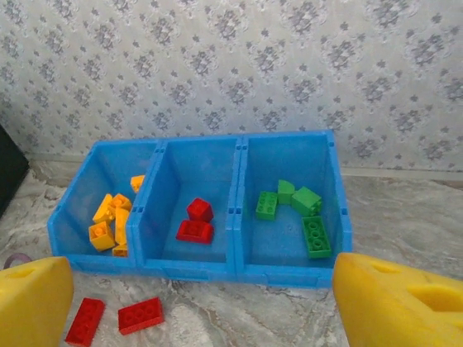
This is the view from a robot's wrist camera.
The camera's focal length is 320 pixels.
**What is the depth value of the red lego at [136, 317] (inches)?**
Approx. 18.4 inches.

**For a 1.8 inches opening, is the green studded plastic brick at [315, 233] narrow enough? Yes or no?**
Yes.

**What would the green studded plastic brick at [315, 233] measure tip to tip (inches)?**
Approx. 2.7 inches.

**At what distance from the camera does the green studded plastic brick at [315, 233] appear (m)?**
Approx. 0.511 meters.

